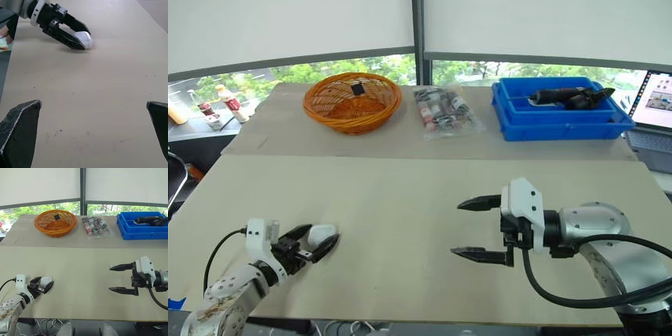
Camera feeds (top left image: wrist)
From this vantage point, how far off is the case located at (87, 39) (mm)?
about 347 millimeters
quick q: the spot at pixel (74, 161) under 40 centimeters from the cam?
yes
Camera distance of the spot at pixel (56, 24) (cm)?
about 33 centimeters
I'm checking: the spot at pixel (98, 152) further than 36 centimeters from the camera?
no
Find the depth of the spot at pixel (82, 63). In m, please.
about 0.31 meters
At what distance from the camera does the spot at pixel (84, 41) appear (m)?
about 0.35 meters
